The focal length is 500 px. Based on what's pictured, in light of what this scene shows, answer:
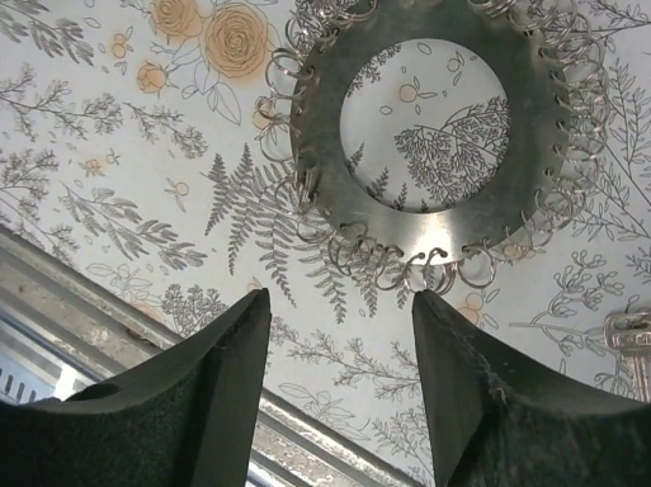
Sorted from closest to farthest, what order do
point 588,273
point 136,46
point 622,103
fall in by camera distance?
1. point 622,103
2. point 588,273
3. point 136,46

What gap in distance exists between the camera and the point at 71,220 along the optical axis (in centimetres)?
32.9

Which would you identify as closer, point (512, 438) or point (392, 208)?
point (512, 438)

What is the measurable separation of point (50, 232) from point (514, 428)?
1.133 feet

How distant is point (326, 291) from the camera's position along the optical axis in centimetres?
28.7

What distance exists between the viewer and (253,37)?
26.6 centimetres

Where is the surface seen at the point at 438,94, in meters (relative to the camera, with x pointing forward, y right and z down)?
(0.245, 0.056, -0.074)

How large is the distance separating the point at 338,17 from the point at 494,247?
0.14m

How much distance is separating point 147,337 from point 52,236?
9.4 centimetres

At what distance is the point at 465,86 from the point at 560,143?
53 mm

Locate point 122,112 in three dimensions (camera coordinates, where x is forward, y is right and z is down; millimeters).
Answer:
(299, -121, -79)

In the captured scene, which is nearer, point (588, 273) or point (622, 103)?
point (622, 103)

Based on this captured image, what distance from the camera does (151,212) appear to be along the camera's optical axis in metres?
0.31

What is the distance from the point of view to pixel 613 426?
0.04m

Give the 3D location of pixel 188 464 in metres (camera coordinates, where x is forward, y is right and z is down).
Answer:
(0.075, -0.020, 0.033)

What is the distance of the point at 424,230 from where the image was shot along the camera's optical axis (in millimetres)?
260

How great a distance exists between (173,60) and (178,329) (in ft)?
0.54

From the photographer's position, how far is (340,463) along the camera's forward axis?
0.31m

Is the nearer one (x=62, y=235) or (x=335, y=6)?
(x=335, y=6)

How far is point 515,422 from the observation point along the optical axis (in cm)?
6.3

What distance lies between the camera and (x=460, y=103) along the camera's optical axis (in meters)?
0.24

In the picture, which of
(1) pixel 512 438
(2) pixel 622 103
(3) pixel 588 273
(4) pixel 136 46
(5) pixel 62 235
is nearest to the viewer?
(1) pixel 512 438
